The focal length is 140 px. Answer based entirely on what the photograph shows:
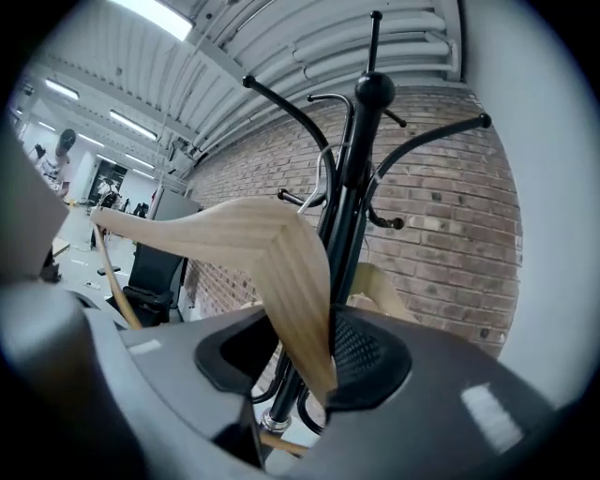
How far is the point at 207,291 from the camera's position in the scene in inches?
43.21

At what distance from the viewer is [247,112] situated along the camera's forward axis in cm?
112.0

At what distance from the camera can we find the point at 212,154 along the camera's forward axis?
2212 mm

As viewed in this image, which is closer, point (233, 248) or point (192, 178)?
point (233, 248)

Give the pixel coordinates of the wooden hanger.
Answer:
(282, 254)

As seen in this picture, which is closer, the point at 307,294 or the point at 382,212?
the point at 307,294

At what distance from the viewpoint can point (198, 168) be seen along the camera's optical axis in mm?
2643

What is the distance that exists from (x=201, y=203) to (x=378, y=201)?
2.12 m

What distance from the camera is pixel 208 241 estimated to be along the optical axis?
85mm

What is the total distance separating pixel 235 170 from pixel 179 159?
2927 mm

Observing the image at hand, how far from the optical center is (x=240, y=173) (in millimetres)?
1230

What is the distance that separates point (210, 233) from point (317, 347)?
10.6cm

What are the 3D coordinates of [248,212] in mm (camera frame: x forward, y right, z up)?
(90, -35, 17)

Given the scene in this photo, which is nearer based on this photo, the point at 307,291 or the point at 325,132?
the point at 307,291

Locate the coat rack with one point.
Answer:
[361,179]

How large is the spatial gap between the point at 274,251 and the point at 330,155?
0.16 meters

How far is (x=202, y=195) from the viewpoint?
5.789 ft

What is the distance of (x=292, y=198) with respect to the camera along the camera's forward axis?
0.777 ft

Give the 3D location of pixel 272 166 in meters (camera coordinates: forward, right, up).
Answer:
(0.975, -0.220, 0.532)
